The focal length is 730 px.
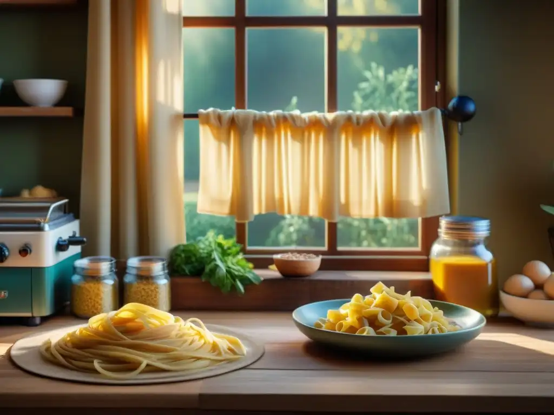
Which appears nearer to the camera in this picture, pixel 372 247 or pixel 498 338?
pixel 498 338

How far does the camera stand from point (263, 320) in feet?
7.58

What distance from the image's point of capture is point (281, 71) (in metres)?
2.72

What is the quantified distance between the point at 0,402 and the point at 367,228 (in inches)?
60.0

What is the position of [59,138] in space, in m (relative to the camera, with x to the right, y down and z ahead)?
(-0.80, -0.26, 2.67)

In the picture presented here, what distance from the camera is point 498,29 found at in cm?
251

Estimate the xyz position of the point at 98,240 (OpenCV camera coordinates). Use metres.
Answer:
(-0.62, 0.11, 2.51)

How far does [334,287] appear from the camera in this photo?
2.46 metres

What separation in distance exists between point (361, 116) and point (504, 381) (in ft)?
3.73

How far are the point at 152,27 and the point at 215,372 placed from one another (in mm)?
1290

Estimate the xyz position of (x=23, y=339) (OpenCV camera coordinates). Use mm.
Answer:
(-712, 370, 2039)

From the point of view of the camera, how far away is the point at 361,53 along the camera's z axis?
8.80ft

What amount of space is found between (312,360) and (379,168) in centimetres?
93

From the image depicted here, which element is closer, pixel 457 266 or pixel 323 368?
pixel 323 368

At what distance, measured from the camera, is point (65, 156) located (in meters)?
2.67

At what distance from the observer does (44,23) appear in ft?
8.65

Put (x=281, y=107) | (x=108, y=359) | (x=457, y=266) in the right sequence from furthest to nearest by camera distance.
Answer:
(x=281, y=107)
(x=457, y=266)
(x=108, y=359)

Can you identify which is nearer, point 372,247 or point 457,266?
point 457,266

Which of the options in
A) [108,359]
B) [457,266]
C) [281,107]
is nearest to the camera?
[108,359]

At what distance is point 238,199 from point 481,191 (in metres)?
0.85

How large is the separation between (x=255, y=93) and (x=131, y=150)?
0.52 meters

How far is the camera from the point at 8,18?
2646mm

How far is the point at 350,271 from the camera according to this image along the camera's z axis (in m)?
2.65
